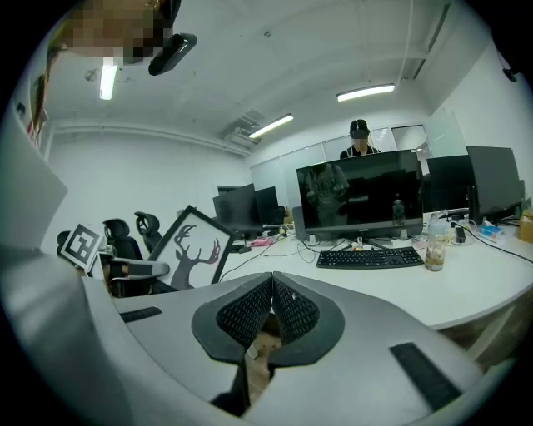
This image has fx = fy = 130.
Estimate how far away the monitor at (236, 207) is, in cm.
108.5
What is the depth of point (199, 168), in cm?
295.2
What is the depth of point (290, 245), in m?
0.82
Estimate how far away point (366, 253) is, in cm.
45.8
